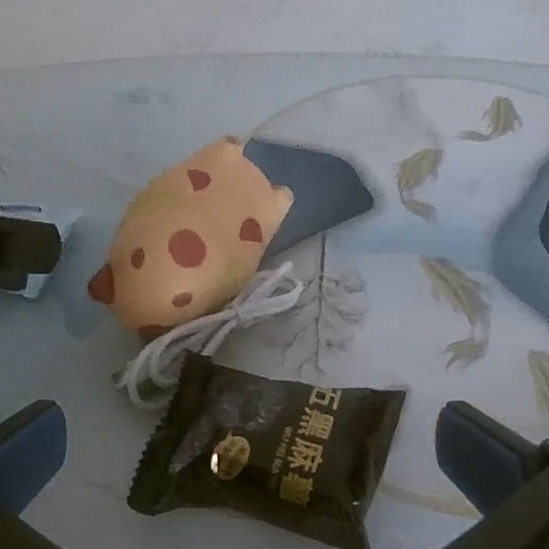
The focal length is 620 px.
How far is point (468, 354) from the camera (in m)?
0.212
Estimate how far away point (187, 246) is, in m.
0.191
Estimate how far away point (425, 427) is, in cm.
19.4
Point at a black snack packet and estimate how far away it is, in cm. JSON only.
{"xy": [292, 455], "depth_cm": 15.6}
